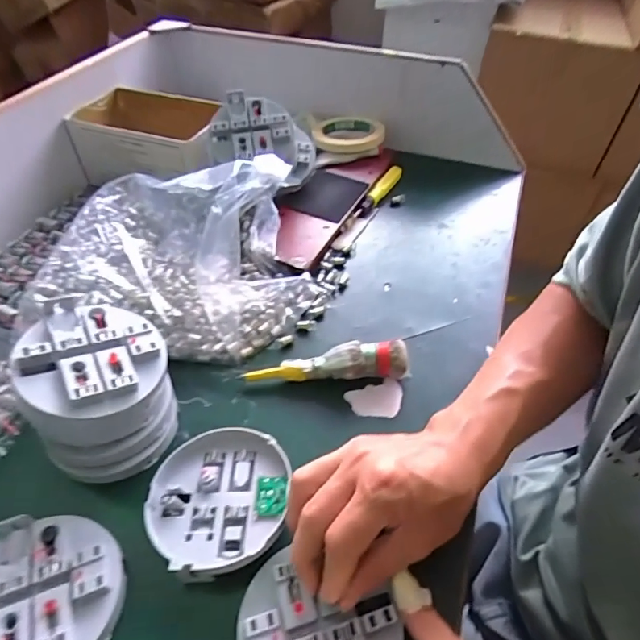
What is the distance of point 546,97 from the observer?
4.933 ft

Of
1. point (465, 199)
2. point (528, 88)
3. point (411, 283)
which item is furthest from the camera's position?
point (528, 88)

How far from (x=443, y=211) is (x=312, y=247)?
8.29 inches

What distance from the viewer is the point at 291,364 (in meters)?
0.44

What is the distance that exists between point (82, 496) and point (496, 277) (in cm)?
47.6

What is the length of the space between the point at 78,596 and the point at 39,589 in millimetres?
30

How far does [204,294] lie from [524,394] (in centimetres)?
31.6

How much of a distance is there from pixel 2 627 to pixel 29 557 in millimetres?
40

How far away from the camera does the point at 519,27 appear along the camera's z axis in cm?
134.5

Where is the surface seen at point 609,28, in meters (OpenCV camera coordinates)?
(0.779, -0.783, 1.265)

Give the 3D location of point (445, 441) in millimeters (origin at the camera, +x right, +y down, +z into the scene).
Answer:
(88, 85, 331)

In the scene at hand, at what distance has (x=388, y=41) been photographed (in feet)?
4.82

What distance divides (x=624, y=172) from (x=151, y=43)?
4.514ft

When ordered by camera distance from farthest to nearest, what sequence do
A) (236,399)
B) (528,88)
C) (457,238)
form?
(528,88)
(457,238)
(236,399)

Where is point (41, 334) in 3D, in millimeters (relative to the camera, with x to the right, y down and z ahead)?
(-206, 11, 349)

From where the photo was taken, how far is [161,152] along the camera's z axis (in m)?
0.59

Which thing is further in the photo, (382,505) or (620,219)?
(620,219)

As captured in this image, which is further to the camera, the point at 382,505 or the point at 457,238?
the point at 457,238

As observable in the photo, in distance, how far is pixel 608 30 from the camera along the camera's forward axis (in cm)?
126.6

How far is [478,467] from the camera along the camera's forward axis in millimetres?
321

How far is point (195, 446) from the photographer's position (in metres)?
0.38

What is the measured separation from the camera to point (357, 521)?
0.28m

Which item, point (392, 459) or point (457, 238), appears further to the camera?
point (457, 238)
